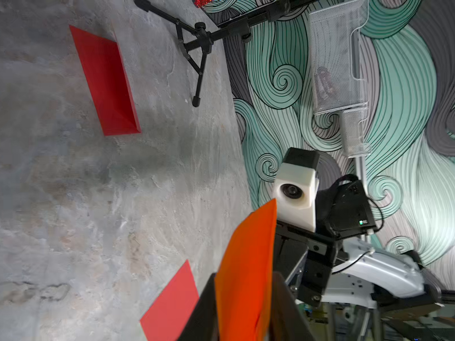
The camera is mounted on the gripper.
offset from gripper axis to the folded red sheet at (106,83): left by 19 centimeters and up by 7 centimeters
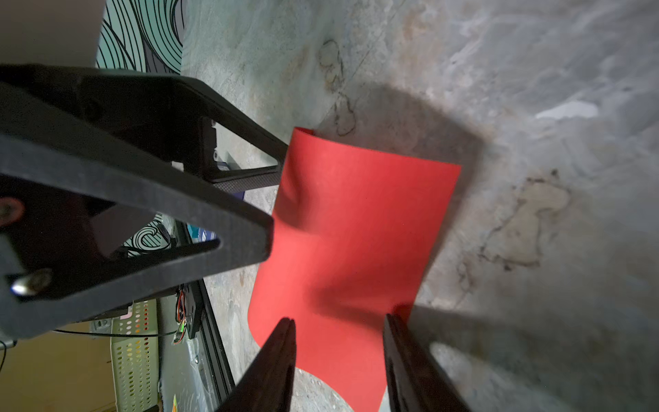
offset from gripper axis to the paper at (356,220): right by 1 centimeter and up by 4 centimeters
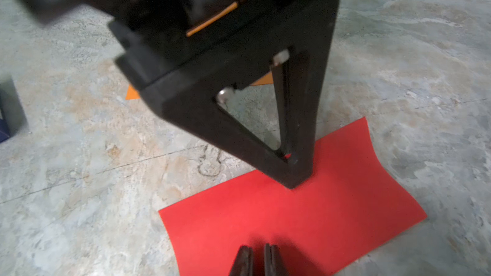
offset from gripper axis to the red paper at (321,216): right by 3 centimeters and up by 1 centimeter
